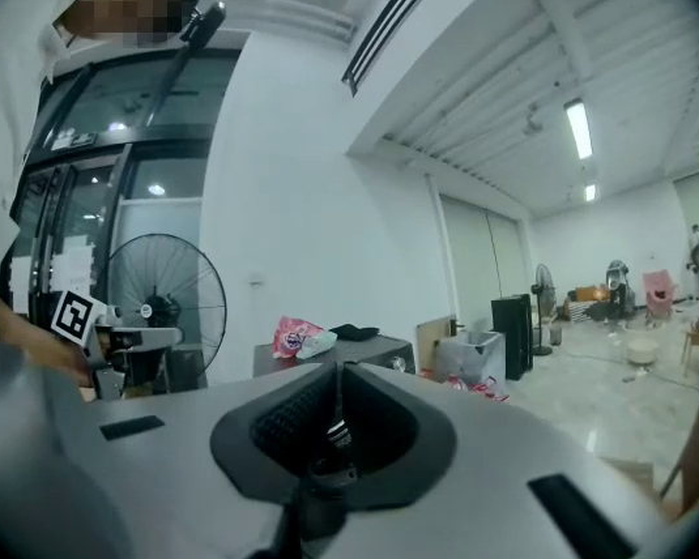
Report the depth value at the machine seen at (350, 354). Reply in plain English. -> Around 75 centimeters.
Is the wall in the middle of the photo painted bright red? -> No, that wall is white.
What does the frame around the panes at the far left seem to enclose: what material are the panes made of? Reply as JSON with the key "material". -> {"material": "glass"}
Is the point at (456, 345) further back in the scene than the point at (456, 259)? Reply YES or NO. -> NO
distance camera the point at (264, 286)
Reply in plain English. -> Somewhere near 131 centimeters.
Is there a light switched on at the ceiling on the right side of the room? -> Yes, it's lit.
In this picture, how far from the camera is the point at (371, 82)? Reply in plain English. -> About 120 centimeters from the camera.
